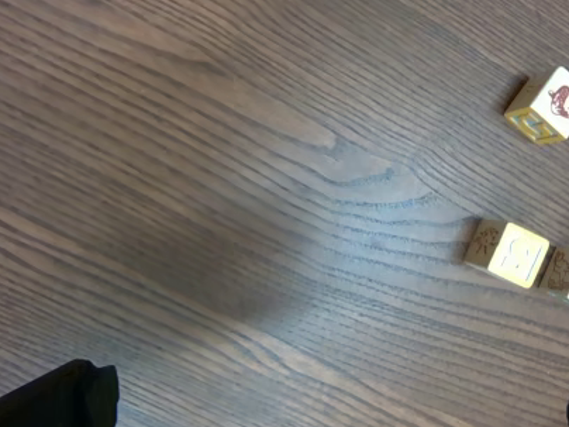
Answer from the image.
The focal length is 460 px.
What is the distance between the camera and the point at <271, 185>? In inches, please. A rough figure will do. 11 inches
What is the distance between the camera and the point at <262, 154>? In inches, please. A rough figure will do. 11 inches
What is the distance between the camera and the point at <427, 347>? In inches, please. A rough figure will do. 11 inches
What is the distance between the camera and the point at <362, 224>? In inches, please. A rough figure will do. 11 inches
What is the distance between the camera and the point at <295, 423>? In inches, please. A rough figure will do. 11 inches
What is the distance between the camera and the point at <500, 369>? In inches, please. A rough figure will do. 11 inches
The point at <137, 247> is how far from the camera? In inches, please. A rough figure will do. 10 inches
